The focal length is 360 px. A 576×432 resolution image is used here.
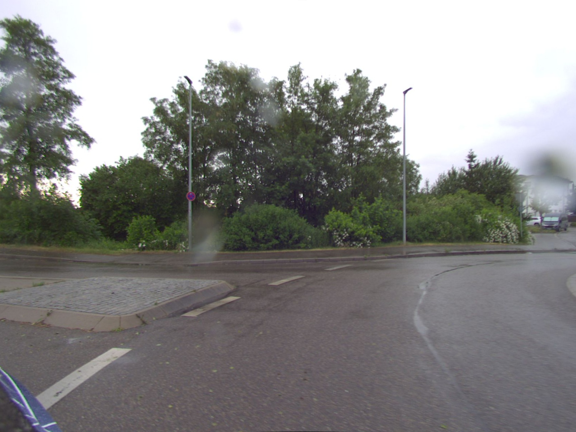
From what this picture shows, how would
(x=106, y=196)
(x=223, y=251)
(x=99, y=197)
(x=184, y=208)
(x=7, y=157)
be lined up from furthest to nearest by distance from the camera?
1. (x=184, y=208)
2. (x=99, y=197)
3. (x=106, y=196)
4. (x=7, y=157)
5. (x=223, y=251)

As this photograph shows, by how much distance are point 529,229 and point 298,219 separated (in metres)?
15.8

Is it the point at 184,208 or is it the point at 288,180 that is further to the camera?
the point at 184,208

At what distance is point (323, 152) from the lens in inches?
905

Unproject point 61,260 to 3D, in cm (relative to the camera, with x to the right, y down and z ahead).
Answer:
(-917, 175, 1500)

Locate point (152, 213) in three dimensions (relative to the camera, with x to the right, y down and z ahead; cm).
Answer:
(-848, -13, 2300)

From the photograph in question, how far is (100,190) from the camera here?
74.5ft

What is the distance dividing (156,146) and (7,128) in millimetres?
7330

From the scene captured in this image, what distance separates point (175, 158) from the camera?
2210cm

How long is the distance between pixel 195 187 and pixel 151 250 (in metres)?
4.27

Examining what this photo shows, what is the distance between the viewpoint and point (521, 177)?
3454 cm

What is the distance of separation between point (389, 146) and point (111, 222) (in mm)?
17881

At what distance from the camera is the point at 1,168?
19043 mm

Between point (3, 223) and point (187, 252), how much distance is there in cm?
1066

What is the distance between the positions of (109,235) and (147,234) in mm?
6481

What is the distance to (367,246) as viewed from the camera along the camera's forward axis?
17637 millimetres

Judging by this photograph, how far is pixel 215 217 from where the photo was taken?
22.7m

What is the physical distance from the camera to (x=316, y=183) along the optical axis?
860 inches

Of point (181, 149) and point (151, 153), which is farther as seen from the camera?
point (151, 153)

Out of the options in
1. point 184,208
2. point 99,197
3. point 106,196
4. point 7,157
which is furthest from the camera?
point 184,208

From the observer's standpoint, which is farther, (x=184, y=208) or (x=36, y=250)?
(x=184, y=208)

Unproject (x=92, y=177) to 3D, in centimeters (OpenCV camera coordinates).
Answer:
(-1335, -256, 2522)

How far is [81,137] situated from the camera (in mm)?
23121
